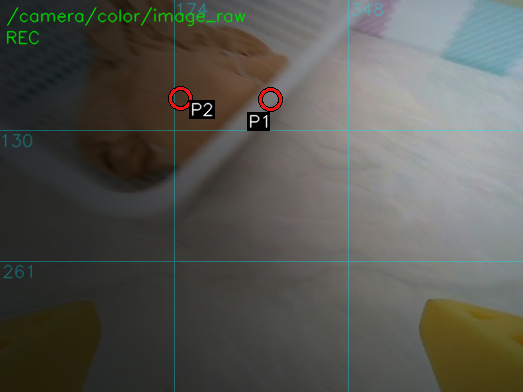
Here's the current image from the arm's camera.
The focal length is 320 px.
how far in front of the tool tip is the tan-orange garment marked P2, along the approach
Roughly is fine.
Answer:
roughly 174 millimeters
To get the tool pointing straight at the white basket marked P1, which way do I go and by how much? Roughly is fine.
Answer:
8 millimeters right, then 38 millimeters up
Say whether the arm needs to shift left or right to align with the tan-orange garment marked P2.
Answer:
left
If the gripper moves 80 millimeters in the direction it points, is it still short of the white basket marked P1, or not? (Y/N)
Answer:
Y
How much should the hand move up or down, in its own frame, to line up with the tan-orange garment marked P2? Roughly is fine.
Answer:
34 millimeters up
